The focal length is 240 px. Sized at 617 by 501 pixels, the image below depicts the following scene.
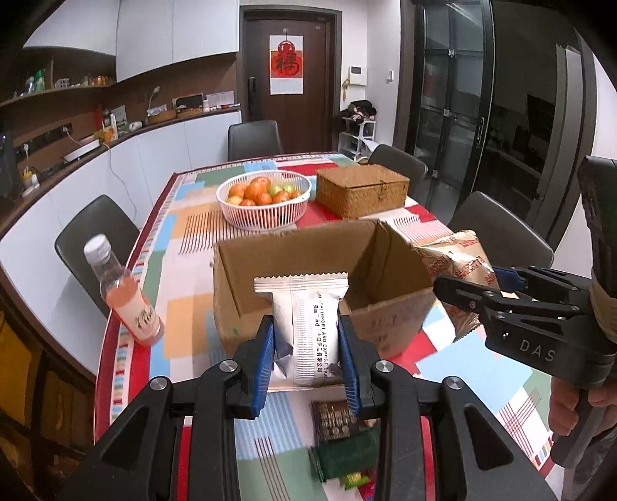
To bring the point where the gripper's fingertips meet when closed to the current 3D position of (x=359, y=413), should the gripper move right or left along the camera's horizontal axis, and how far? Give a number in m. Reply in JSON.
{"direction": "right", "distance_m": 0.017}

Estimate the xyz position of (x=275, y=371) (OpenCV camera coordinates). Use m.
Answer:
(-0.013, 0.048, 0.095)

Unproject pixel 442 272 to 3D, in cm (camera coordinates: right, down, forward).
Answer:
(9.9, 0.7, 15.2)

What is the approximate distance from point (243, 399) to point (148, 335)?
13.57 inches

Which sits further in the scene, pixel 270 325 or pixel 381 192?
pixel 381 192

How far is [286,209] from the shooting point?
0.543 metres

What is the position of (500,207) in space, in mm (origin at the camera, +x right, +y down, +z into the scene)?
(597, -169, 531)

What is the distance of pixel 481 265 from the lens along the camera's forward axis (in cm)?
13.9

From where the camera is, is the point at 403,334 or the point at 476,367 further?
the point at 476,367

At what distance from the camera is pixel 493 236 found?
546mm

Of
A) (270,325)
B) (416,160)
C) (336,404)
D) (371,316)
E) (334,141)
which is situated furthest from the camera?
(334,141)

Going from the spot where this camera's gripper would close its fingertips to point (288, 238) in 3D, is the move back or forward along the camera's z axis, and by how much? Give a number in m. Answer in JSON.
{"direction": "forward", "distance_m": 0.174}

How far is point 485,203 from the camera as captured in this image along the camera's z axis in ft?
1.884

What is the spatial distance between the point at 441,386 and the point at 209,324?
367 mm

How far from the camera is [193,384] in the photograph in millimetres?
69

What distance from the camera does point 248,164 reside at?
1.018 meters

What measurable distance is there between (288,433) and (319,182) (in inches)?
23.78

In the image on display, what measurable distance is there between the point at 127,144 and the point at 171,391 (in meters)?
1.912

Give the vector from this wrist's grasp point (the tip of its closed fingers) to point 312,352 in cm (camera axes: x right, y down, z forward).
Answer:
(0.3, 0.5, -3.2)

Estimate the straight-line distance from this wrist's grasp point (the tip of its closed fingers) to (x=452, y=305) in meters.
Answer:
0.101

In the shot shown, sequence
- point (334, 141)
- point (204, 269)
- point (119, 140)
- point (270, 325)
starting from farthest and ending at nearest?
point (334, 141) → point (119, 140) → point (204, 269) → point (270, 325)

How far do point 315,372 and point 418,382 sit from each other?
44 millimetres

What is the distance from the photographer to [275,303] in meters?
0.110

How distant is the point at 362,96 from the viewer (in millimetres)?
1949

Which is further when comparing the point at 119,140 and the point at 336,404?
the point at 119,140

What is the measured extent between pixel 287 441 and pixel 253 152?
1.659 metres

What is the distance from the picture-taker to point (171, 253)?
50.0 cm
